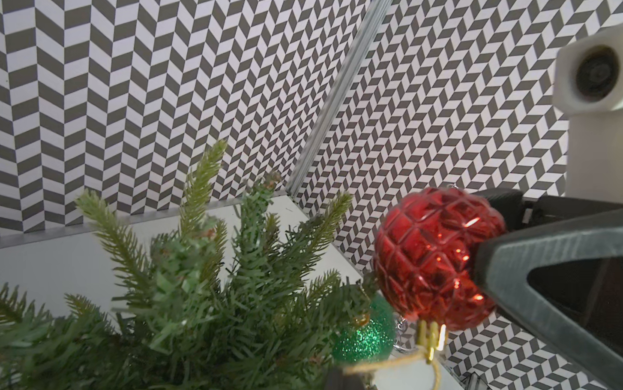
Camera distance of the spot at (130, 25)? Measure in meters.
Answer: 0.397 m.
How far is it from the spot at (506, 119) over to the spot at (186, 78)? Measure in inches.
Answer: 24.1 in.
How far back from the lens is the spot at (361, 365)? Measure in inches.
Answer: 6.4 in.
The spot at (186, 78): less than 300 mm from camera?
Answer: No.
